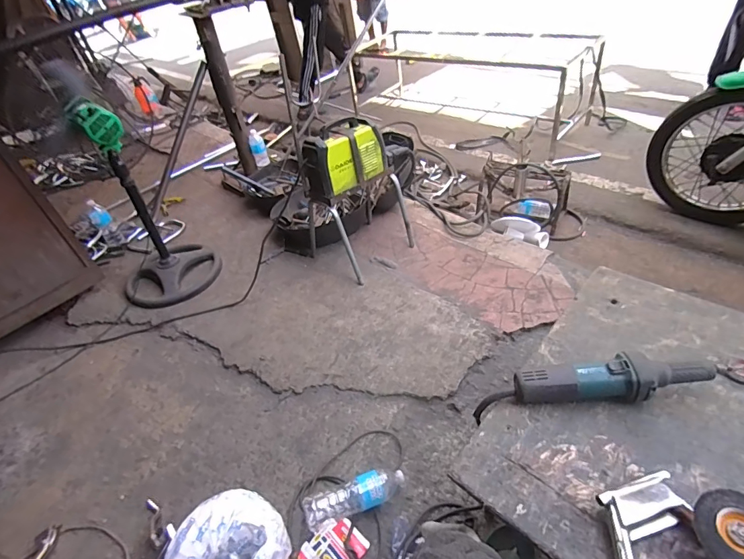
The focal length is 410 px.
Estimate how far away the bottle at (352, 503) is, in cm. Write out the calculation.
Edges: (304, 516), (404, 476)
Physical span ~ 26.8 cm
Apparent span = sqrt((404 - 304)**2 + (516 - 476)**2) = 108 px
Distance from the camera = focal length * physical span / apparent span = 410 * 26.8 / 108 = 101.7 cm
